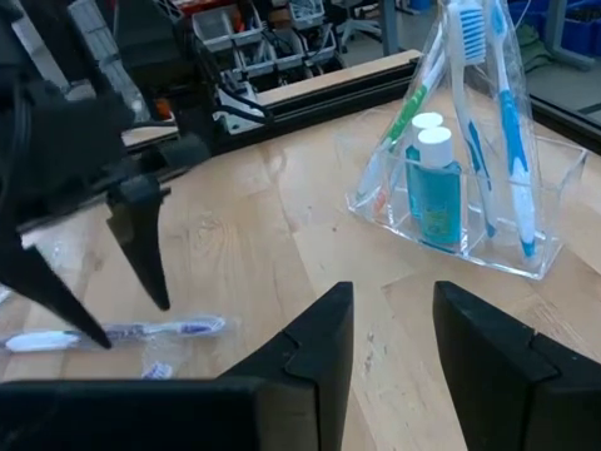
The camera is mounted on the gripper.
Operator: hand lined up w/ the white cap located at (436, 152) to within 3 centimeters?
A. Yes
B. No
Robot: B
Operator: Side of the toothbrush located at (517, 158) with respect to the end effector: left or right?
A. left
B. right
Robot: B
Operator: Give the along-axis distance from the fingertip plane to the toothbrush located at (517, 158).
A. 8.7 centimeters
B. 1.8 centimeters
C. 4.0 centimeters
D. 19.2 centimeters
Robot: D
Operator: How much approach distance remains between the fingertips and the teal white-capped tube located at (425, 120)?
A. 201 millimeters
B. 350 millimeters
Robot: A
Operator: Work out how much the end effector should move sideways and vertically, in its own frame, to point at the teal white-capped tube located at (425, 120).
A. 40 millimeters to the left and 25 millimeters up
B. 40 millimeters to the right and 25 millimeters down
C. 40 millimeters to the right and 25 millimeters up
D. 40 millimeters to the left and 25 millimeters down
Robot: C
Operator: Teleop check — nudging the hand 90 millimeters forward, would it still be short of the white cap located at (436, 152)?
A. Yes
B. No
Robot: A
